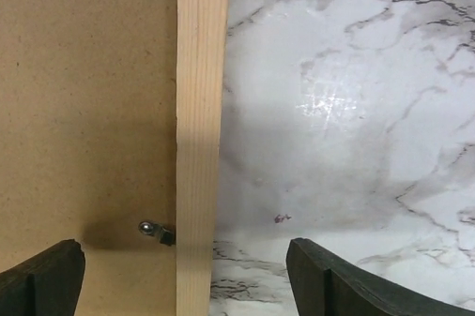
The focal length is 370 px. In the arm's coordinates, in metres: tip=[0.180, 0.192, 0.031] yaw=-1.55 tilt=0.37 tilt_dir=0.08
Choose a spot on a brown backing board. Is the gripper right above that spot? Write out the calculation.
Brown backing board: at (36, 112)
Spot straight below the gripper: (185, 249)
Offset right in the image ≈ -0.054 m
Offset up in the image ≈ 0.054 m
Image right, in the arm's axes = (cos(yaw), sin(yaw)) = (cos(-1.55), sin(-1.55)) = (0.021, -1.000)
Image up, in the arm's axes = (-sin(yaw), cos(yaw)) = (1.000, 0.021)
Move = offset right · image right + offset up · image up = -0.054 · (0.021, -1.000) + 0.054 · (1.000, 0.021) = (0.053, 0.055) m
Goal = tip + move = (0.180, 0.192) + (0.053, 0.055) = (0.233, 0.247) m
Distance to move = √(0.053² + 0.055²) = 0.076 m
Lined up (within 0.02 m)? 0.076 ≥ 0.02, so no
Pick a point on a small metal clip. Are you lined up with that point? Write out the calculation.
Small metal clip: at (151, 229)
Spot straight below the gripper: (185, 249)
Offset right in the image ≈ -0.015 m
Offset up in the image ≈ 0.004 m
Image right, in the arm's axes = (cos(yaw), sin(yaw)) = (cos(-1.55), sin(-1.55)) = (0.021, -1.000)
Image up, in the arm's axes = (-sin(yaw), cos(yaw)) = (1.000, 0.021)
Move = offset right · image right + offset up · image up = -0.015 · (0.021, -1.000) + 0.004 · (1.000, 0.021) = (0.004, 0.015) m
Goal = tip + move = (0.180, 0.192) + (0.004, 0.015) = (0.184, 0.207) m
Distance to move = √(0.004² + 0.015²) = 0.016 m
Lined up (within 0.02 m)? 0.016 < 0.02, so yes
